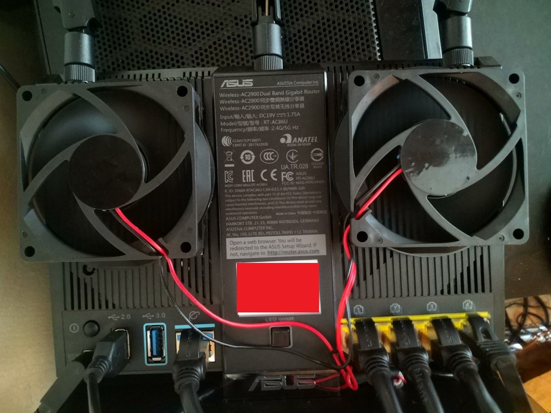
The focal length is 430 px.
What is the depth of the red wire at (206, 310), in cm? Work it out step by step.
Edges: (114, 210), (368, 210)
Physical span ≈ 10.1 cm
Span in pixels = 368 − 114 = 254 px
Distance from the camera = focal length × physical span ÷ span in pixels = 430 × 10.1 ÷ 254 = 17.1 cm
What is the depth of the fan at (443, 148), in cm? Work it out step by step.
Edges: (334, 159), (526, 159)
Physical span ≈ 7.9 cm
Span in pixels = 526 − 334 = 192 px
Distance from the camera = focal length × physical span ÷ span in pixels = 430 × 7.9 ÷ 192 = 17.7 cm
